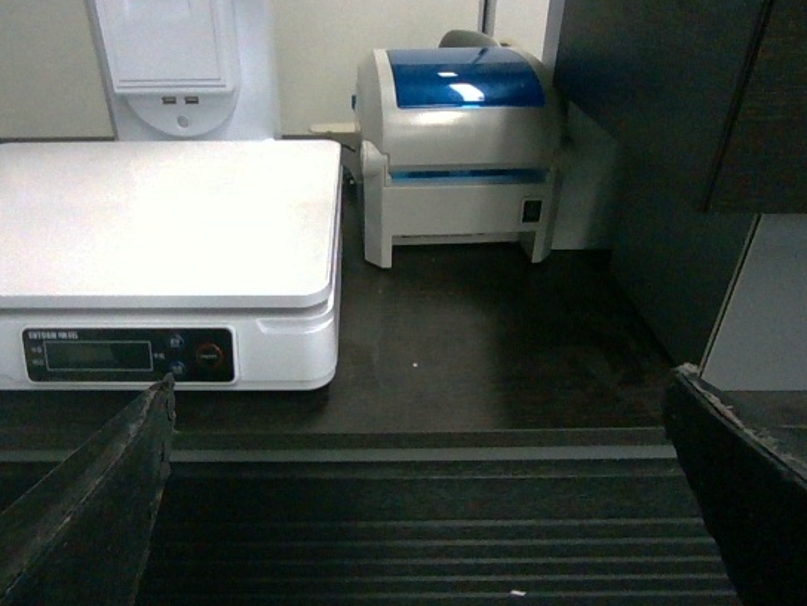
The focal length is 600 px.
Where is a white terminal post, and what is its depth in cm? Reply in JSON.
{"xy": [172, 21], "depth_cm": 57.8}
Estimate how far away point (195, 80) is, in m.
0.610
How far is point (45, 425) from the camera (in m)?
0.385
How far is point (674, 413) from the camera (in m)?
0.096
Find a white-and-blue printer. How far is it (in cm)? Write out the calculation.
Pixel: (463, 153)
Edge pixels: (357, 151), (561, 143)
Size in pixels = √((561 − 357)² + (151 − 143)²) = 204 px
Real size ≈ 17.3 cm
Distance = focal length × real size ÷ size in pixels = 600 × 17.3 ÷ 204 = 50.9 cm
